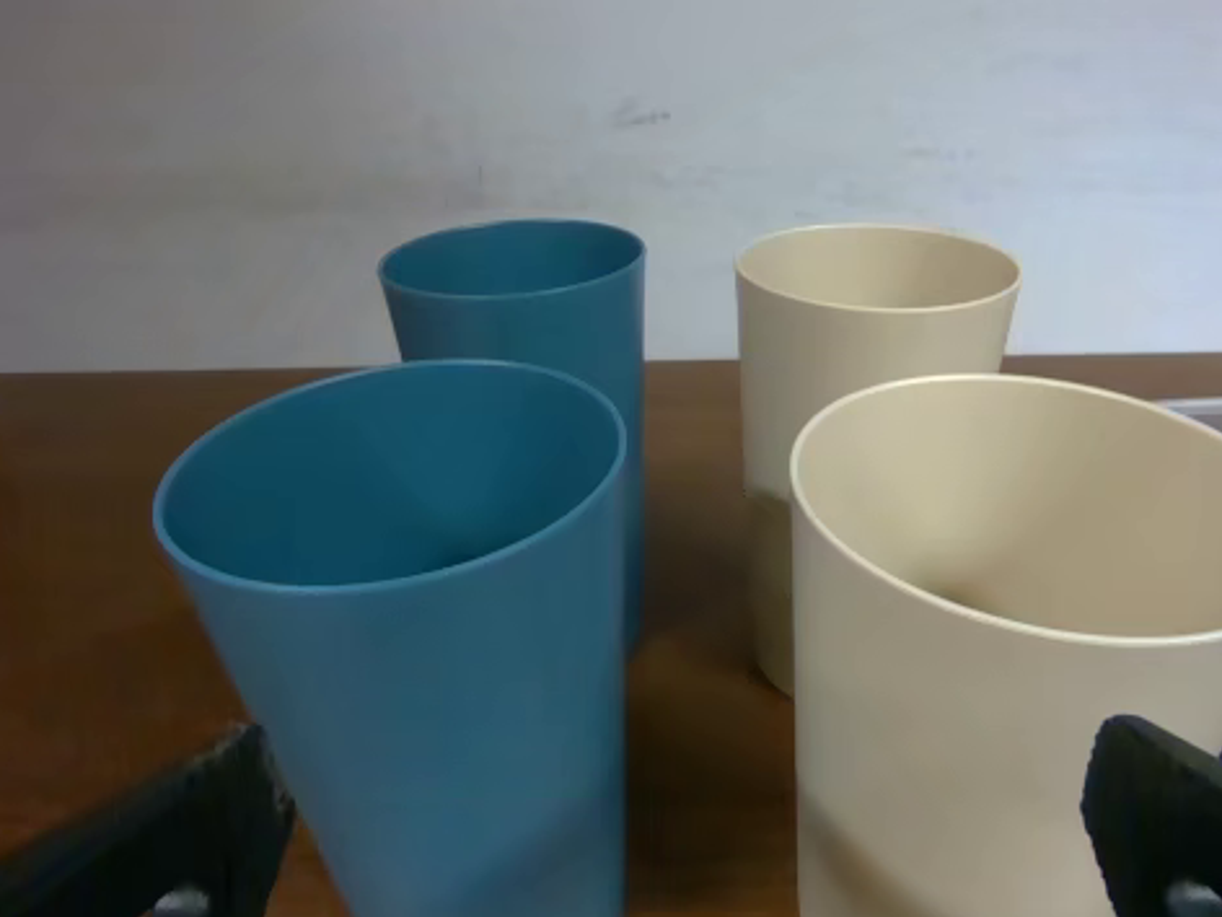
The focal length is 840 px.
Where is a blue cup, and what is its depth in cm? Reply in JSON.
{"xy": [389, 514], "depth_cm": 20.9}
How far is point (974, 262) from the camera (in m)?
0.282
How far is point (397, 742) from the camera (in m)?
0.146
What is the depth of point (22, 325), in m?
0.624
